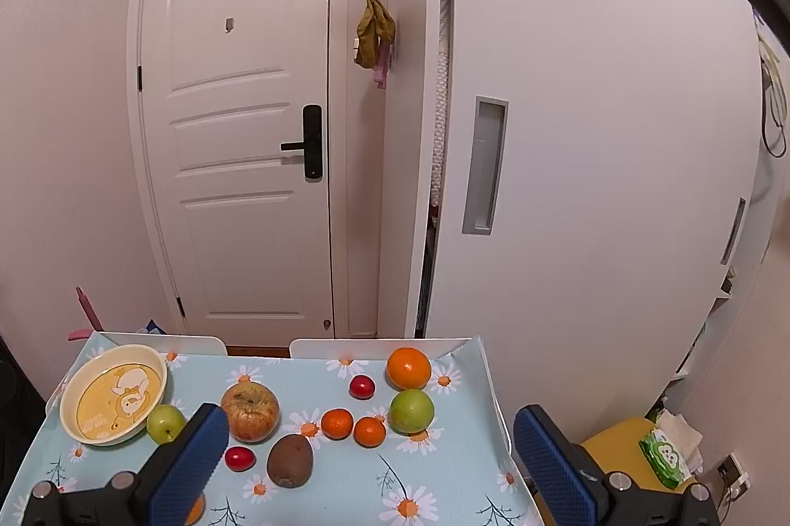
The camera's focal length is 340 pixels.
<question>What's the camera's distance to the green apple at pixel (412, 409)? (in meters) Number only.</question>
<answer>0.370</answer>
<question>What's the depth of the orange at pixel (409, 370) in this frame? (in meters) Number only.</question>
<answer>0.429</answer>
<question>For my lab report, what is the width of the green apple at pixel (412, 409)? (in meters) Number only.</question>
<answer>0.051</answer>
